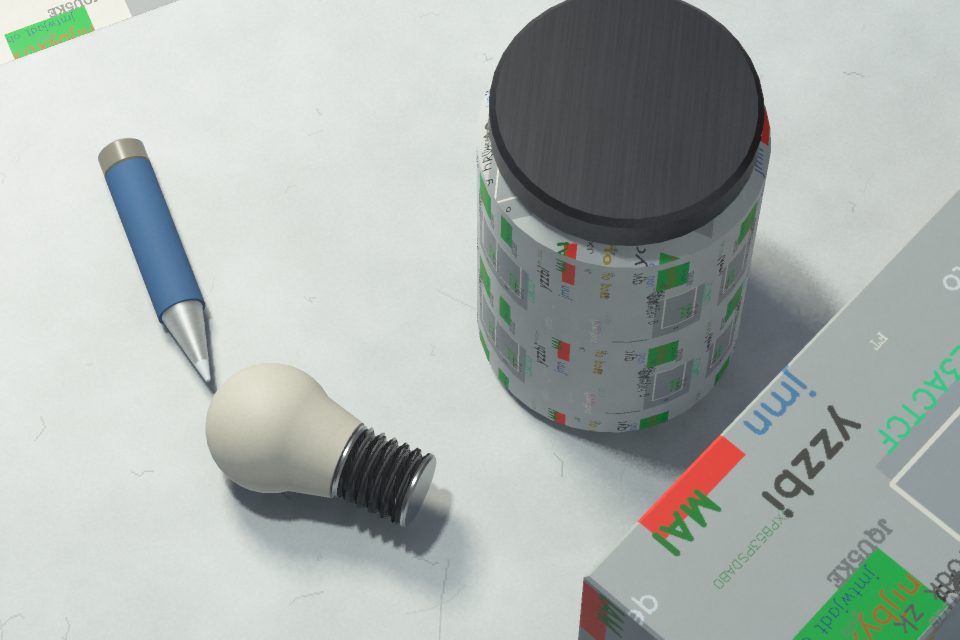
[request] How far is the jar near (617,209) from me, looking through this camera (millimeters)?
[reply] 852 millimetres
[request] Estimate depth: the marker near (156,246). Use millimeters.
[reply] 991 millimetres
[request] Which is farther out, the surface at (838,329) or the surface at (463,191)?
[reply] the surface at (463,191)
